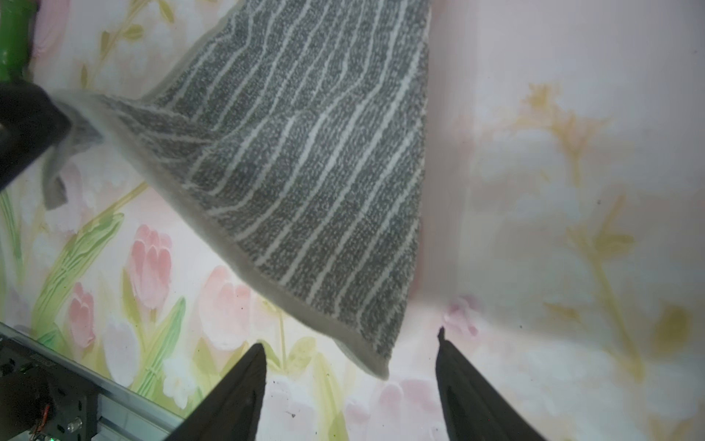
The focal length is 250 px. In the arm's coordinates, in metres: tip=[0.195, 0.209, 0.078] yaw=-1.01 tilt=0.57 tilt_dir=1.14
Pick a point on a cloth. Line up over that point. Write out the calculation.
Cloth: at (275, 136)
Spot straight below the gripper: (385, 302)
Error right in the image ~ -0.068 m
Error up in the image ~ 0.099 m
Image right, in the arm's axes = (cos(yaw), sin(yaw)) = (cos(-1.01), sin(-1.01)) = (0.532, -0.847)
Image up, in the arm's axes = (-sin(yaw), cos(yaw)) = (0.847, 0.532)
Move = error right * image right + error up * image up = -0.068 * (0.532, -0.847) + 0.099 * (0.847, 0.532) = (0.048, 0.110) m
New position = tip + move = (0.195, 0.209) + (0.048, 0.110) = (0.243, 0.319) m
Length of the move = sqrt(0.048**2 + 0.110**2) = 0.120 m
Lined up to begin with (within 0.02 m)? 0.120 >= 0.02, so no
